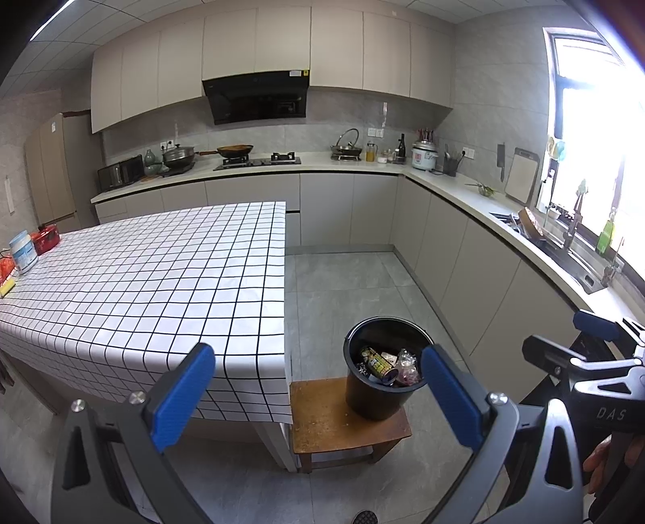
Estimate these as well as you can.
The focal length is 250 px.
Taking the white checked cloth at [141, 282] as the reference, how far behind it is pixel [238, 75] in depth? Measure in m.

About 0.99 m

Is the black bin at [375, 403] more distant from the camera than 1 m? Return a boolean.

False

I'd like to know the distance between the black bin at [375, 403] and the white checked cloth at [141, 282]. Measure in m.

About 0.63 m

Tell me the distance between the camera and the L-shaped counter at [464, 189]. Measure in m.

About 1.49 m

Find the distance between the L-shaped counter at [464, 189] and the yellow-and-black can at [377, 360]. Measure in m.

About 1.51 m

